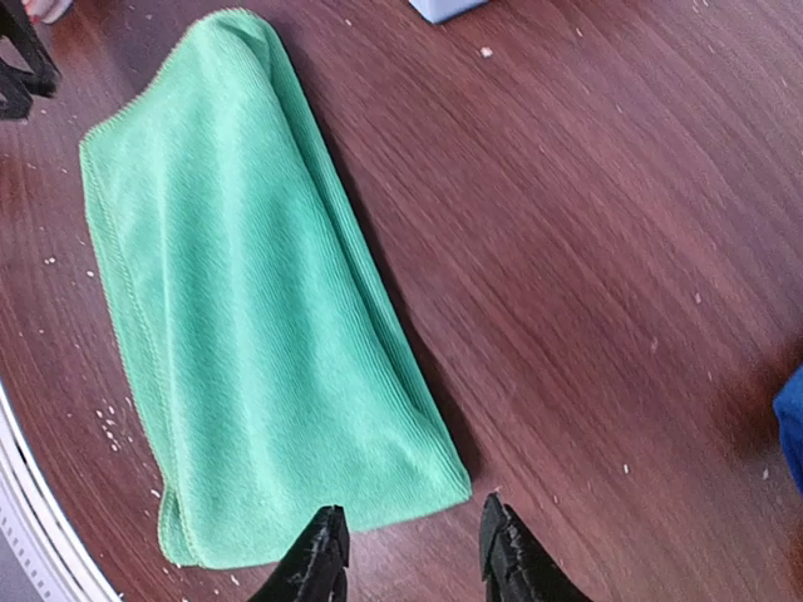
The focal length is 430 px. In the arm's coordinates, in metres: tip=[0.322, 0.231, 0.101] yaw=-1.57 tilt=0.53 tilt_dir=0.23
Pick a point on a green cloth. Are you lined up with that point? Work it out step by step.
Green cloth: pixel (285, 404)
Going straight down, the gripper lands at: (438, 448)
Gap right in the image: about -0.065 m
Gap up in the image: about 0.018 m
Image right, in the arm's axes = (cos(yaw), sin(yaw)) = (cos(-1.57), sin(-1.57)) = (0.001, -1.000)
Image up, in the arm's axes = (-sin(yaw), cos(yaw)) = (1.000, 0.001)
Move = gap right * image right + gap up * image up = -0.065 * (0.001, -1.000) + 0.018 * (1.000, 0.001) = (0.018, 0.065) m
Goal = tip + move = (0.322, 0.231) + (0.018, 0.065) = (0.340, 0.296) m
Distance to move = sqrt(0.018^2 + 0.065^2) = 0.067 m
Lined up (within 0.02 m)? 0.067 >= 0.02, so no
